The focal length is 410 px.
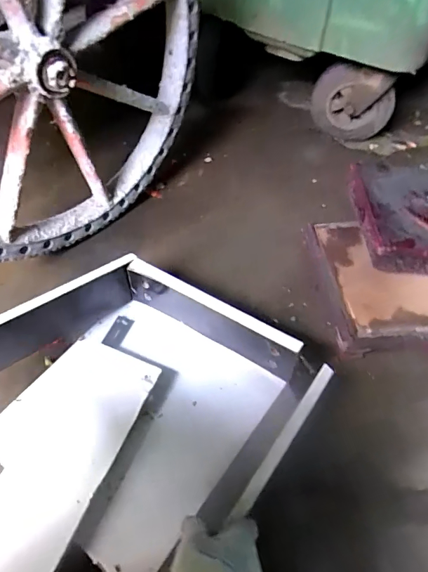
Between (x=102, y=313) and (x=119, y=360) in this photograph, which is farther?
(x=102, y=313)

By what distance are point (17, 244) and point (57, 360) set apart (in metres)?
0.222

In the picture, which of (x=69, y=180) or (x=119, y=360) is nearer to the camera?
(x=119, y=360)

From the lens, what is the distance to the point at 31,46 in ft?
1.886

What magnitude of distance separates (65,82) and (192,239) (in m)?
0.353

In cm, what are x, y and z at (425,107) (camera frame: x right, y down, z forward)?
(59.3, -49.8, 115.7)

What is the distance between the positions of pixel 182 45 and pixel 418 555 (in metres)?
0.900

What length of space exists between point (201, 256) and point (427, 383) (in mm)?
452

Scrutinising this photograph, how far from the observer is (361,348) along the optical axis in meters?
0.679

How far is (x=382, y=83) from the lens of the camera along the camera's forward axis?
948 mm

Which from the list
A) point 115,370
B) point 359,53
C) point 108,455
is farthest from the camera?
point 359,53

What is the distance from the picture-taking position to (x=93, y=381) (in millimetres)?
648

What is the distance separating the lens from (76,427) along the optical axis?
0.603 meters

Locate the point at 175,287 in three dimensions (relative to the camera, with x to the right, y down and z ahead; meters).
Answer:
(-0.062, 0.003, 0.667)

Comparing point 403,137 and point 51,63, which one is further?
point 403,137

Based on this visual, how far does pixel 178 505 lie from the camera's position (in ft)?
1.784

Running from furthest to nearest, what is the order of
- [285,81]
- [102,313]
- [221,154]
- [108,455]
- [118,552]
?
[285,81]
[221,154]
[102,313]
[108,455]
[118,552]

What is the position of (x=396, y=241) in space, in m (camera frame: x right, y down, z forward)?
(0.312, -0.076, 0.707)

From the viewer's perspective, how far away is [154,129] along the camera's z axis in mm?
862

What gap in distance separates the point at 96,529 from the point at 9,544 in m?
0.101

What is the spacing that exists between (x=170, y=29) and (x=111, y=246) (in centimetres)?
42.5

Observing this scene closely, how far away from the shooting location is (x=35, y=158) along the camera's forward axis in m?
1.019

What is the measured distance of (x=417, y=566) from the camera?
0.518 metres
